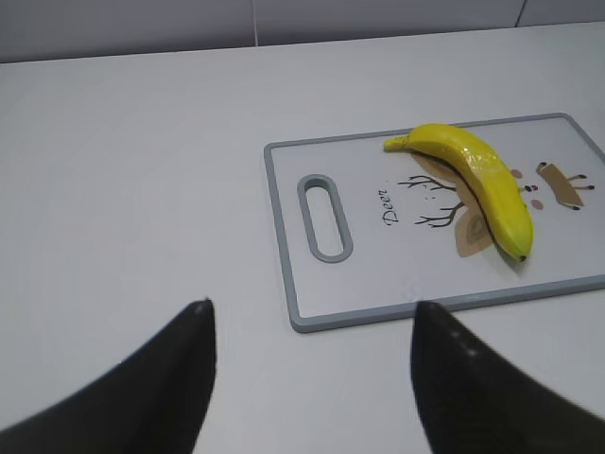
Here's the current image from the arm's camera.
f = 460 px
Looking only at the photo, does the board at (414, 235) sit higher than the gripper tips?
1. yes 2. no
1

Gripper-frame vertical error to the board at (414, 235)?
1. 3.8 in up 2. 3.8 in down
2

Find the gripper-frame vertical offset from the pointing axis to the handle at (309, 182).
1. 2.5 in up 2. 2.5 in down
2

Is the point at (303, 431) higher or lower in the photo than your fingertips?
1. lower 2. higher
1

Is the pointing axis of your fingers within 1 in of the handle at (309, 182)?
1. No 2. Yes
1

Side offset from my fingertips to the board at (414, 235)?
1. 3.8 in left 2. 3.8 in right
2

